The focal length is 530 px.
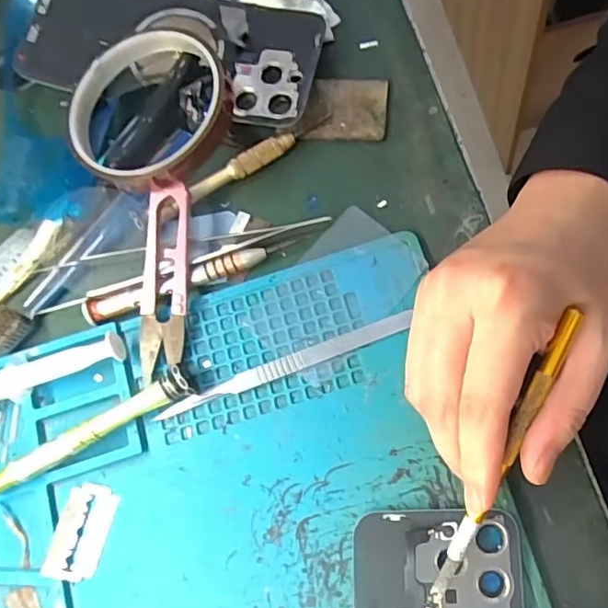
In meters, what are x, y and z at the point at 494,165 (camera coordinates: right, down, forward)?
(0.414, -0.292, 1.130)

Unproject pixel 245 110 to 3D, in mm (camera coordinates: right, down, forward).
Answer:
(-26, -99, 314)

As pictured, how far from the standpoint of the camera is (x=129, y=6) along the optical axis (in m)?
0.351

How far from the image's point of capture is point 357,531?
0.233 meters

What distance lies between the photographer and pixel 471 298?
0.642 ft

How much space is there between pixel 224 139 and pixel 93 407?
0.153 meters

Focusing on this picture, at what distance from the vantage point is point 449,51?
125.2 centimetres

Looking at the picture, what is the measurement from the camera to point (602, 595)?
0.202m

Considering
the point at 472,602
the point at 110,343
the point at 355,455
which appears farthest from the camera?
the point at 110,343

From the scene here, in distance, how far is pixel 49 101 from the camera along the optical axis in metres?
0.359

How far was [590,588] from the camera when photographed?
20.5 centimetres

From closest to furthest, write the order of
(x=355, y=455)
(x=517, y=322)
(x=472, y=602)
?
(x=517, y=322) → (x=472, y=602) → (x=355, y=455)

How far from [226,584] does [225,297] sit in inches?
5.52

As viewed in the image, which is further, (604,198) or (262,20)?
(262,20)

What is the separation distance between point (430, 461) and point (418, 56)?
0.229 meters

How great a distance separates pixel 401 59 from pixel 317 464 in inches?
9.16

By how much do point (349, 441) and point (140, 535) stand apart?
0.353 feet

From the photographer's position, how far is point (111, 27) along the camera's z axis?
34.9 cm

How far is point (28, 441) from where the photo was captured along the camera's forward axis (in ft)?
0.942

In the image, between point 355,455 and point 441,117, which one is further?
point 441,117

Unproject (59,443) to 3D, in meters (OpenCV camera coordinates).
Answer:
(-0.110, 0.068, 0.270)

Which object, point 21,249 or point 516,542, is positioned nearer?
point 516,542

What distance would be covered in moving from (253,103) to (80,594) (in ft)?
0.850
